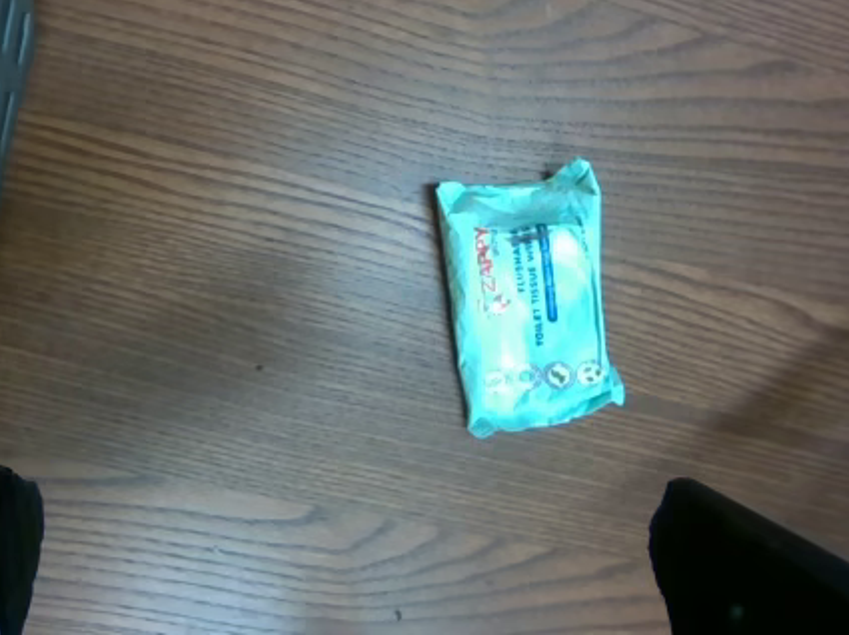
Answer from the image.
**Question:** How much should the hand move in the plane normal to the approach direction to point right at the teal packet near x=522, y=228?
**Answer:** 87 millimeters to the right / 43 millimeters down

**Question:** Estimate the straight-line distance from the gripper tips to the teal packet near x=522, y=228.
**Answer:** 239 millimeters

